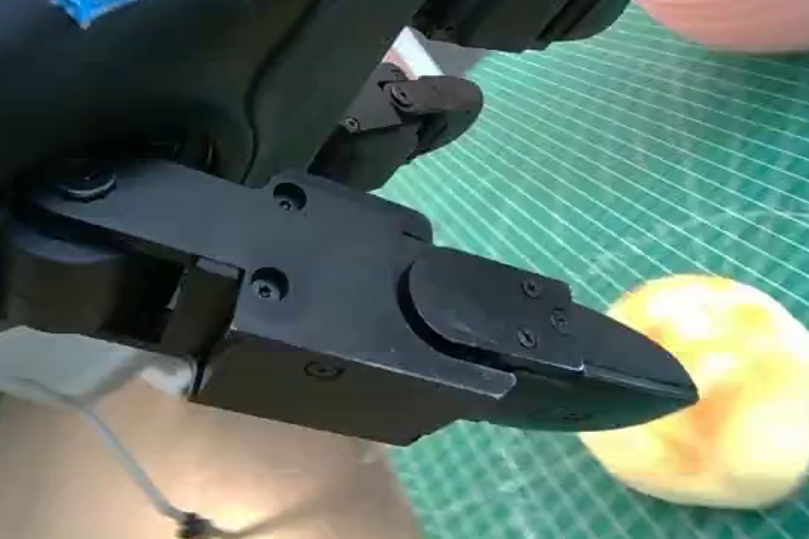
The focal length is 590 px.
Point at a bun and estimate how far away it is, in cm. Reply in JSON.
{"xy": [726, 412], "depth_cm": 16.4}
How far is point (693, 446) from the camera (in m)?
0.165
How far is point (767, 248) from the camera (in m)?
0.237
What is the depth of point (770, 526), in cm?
17.8
